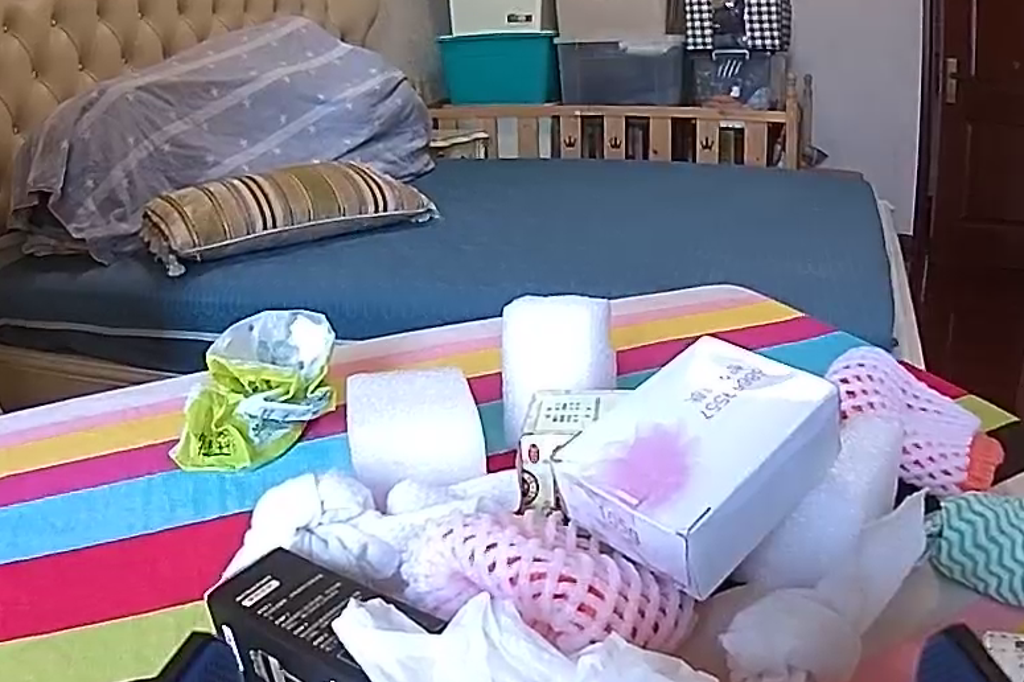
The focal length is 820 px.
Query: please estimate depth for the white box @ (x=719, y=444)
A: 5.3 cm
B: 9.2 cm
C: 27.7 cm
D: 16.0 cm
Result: C
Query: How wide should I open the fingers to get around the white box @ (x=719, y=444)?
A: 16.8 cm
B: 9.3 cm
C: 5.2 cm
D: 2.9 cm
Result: B
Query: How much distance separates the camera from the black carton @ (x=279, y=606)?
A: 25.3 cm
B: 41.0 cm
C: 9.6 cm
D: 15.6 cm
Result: A
